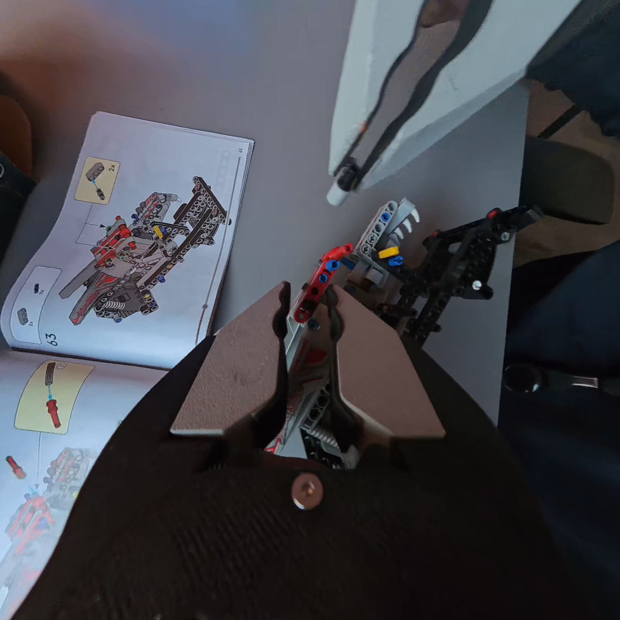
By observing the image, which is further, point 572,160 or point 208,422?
point 572,160

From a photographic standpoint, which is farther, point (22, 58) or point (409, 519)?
point (22, 58)

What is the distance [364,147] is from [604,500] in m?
0.319

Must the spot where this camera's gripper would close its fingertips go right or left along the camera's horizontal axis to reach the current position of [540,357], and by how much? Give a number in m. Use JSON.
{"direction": "right", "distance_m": 0.206}

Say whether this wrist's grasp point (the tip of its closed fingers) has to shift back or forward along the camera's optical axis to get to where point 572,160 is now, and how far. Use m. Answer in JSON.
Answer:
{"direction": "forward", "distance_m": 0.186}

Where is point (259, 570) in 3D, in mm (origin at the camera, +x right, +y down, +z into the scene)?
(-8, 41, 41)

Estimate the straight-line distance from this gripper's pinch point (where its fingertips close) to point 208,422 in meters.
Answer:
0.100

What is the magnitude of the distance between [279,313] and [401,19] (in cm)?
10.2

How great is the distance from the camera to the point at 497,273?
0.218m

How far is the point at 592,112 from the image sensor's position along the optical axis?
0.236 meters

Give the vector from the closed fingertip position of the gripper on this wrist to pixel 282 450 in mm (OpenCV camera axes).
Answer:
(-18, 108, 21)

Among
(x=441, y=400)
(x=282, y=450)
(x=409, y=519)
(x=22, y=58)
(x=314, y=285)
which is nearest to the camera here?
(x=409, y=519)

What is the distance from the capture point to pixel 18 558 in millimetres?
153

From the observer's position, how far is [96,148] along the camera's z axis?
0.674 ft

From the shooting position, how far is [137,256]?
0.189 metres

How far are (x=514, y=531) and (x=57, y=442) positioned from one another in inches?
8.64

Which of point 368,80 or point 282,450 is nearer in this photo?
point 368,80

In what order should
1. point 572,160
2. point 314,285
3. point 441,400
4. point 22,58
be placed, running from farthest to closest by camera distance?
point 572,160, point 22,58, point 314,285, point 441,400

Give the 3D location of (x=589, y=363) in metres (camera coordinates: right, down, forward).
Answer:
(0.219, 0.042, 0.204)

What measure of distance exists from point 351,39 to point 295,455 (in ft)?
0.703

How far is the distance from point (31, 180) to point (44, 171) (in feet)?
0.043

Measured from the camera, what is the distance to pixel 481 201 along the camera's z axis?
0.750 ft

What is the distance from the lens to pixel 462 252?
0.143 m

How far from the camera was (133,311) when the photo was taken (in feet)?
0.573

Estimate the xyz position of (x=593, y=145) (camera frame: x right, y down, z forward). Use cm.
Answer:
(134.6, -78.4, 123.7)

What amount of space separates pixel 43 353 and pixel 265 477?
0.703 ft

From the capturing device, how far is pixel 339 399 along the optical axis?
7.2 centimetres
